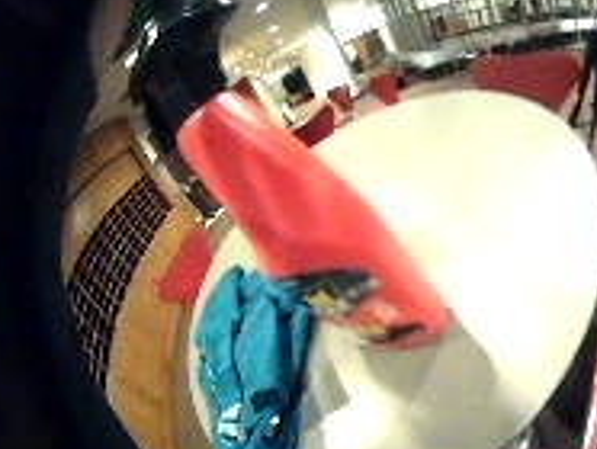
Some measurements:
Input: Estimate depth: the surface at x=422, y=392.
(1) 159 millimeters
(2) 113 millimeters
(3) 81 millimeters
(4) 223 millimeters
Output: 1
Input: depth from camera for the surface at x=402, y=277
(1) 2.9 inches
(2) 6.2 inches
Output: 2
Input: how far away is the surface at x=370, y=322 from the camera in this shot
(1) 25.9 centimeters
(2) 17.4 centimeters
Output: 2
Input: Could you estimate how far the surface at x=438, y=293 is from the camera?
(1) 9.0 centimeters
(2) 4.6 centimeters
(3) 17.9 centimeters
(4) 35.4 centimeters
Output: 3
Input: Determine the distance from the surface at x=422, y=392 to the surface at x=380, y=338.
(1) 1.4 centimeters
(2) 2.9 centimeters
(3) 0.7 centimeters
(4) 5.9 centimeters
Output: 4
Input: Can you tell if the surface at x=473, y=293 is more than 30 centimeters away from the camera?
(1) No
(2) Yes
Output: 1
